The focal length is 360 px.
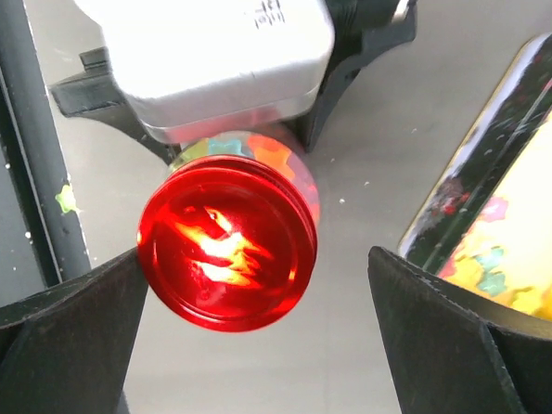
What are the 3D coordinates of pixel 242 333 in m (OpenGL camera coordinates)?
(-0.028, -0.105, -0.299)

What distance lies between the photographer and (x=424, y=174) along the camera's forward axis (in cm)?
25.1

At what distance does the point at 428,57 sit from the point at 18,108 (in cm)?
28.1

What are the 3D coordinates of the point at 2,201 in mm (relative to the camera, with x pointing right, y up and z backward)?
(-201, 4, -259)

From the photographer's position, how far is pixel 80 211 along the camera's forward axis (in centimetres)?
26.4

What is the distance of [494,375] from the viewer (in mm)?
70

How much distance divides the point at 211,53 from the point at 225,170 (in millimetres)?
61

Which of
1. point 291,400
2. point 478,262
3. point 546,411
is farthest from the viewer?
point 291,400

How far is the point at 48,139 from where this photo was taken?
260 millimetres

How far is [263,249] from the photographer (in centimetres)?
12.9

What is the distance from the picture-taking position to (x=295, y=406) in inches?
12.73

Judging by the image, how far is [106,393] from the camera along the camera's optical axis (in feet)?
0.349

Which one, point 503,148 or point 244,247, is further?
point 503,148

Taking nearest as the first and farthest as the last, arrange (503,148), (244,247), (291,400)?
1. (244,247)
2. (503,148)
3. (291,400)

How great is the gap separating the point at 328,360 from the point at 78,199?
23.7 cm

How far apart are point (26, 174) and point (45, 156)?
0.020 m

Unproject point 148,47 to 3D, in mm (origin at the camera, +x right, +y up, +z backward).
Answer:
(-24, 29, -66)

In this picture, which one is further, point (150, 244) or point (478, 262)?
point (478, 262)

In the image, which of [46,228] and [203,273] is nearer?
[203,273]

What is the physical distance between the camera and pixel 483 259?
264 millimetres

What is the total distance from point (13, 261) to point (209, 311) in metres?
0.227

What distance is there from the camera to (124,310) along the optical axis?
119 mm

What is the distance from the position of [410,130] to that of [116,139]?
0.651ft
